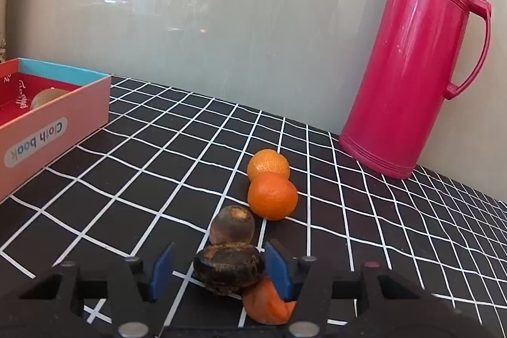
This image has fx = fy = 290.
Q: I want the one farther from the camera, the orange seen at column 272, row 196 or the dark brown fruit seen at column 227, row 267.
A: orange
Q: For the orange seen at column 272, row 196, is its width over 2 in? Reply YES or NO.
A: NO
